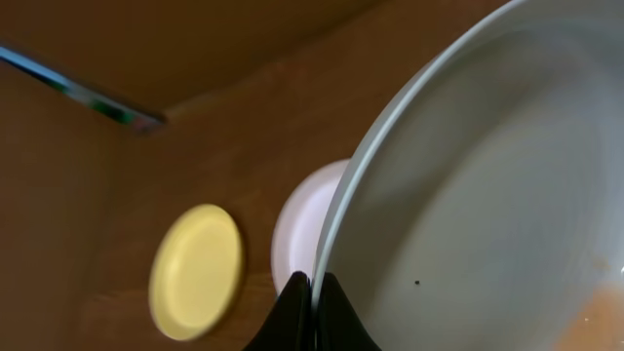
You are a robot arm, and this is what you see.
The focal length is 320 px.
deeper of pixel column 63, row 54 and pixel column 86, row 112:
Pixel column 86, row 112.
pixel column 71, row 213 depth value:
695 mm.
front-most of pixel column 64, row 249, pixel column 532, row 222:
Pixel column 532, row 222.
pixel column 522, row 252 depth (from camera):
125 mm.
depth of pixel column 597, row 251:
134 mm.
